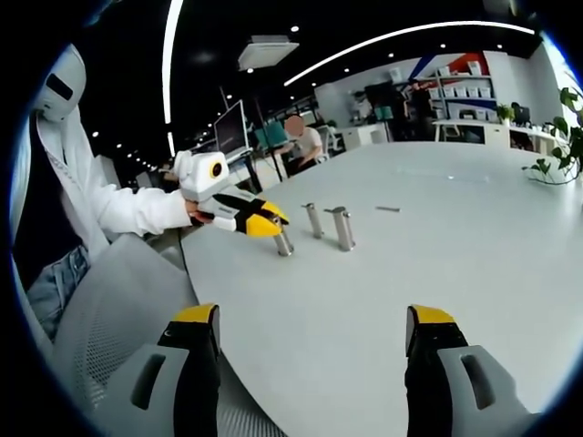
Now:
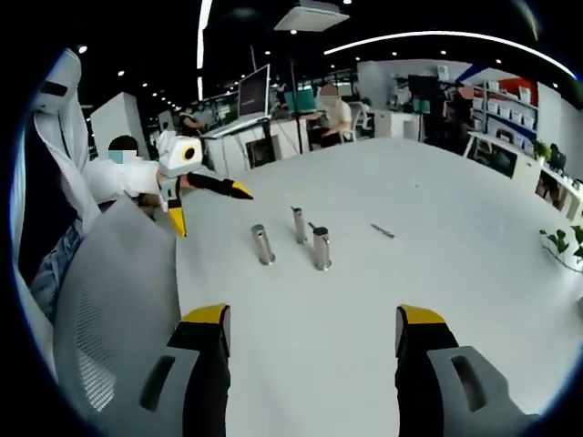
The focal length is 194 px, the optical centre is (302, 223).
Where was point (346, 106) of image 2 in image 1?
[314, 131]
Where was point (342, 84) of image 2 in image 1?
[304, 113]
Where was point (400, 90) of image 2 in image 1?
[360, 104]
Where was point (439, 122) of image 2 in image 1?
[403, 123]
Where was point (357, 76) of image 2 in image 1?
[317, 101]
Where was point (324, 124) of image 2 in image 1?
[297, 154]
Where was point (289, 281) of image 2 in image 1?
[321, 269]
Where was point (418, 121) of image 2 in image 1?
[384, 128]
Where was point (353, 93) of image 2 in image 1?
[317, 119]
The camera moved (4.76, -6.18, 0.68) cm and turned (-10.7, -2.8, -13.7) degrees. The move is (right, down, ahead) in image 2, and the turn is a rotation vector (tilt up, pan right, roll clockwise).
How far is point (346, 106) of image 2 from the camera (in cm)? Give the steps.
Match in image 1: (314, 131)
Lens distortion: too large to triangulate
Depth by eye ≈ 207.7 cm
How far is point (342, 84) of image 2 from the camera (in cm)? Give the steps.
Match in image 1: (304, 113)
Lens distortion: too large to triangulate
Depth by eye ≈ 439.5 cm
